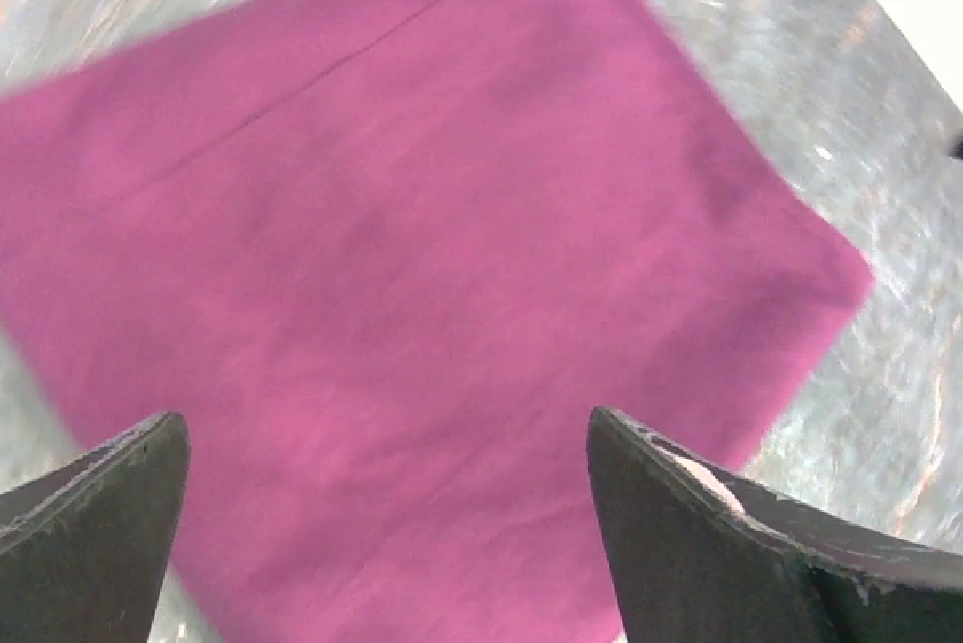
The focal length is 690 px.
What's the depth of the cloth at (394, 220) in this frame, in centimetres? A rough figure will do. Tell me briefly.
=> 32 centimeters, roughly.
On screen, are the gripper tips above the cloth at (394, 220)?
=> No.
